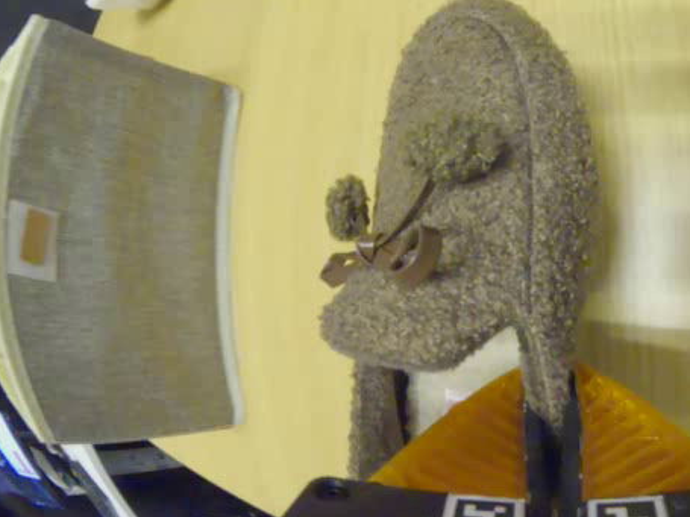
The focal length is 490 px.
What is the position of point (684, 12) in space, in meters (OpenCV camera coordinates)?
(0.144, -0.126, 0.152)

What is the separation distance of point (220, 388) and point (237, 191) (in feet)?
0.52

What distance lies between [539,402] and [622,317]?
0.312 feet

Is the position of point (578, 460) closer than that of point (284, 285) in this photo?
Yes

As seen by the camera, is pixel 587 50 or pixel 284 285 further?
pixel 284 285

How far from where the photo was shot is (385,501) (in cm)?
8.1

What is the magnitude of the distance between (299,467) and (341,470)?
44mm

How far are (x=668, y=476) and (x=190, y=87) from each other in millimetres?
333

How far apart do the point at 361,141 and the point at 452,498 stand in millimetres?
222

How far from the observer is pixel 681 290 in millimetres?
161

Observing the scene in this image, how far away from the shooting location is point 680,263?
161 millimetres

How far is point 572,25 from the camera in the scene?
0.19m

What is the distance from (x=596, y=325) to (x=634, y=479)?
12.0 centimetres

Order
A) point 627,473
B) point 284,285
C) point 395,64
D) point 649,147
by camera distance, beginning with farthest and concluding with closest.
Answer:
point 284,285 > point 395,64 > point 649,147 > point 627,473

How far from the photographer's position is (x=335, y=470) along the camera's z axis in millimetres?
295

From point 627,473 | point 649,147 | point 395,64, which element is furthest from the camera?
point 395,64

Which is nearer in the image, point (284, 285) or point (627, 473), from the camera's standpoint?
point (627, 473)

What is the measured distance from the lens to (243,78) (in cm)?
34.2

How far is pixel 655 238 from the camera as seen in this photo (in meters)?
0.17

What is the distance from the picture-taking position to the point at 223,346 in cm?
34.0

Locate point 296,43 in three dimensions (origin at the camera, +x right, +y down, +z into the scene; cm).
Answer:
(-4.4, -16.0, 30.7)

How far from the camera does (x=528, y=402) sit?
0.375 ft

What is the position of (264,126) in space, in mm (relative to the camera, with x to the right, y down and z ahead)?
(-59, -95, 320)
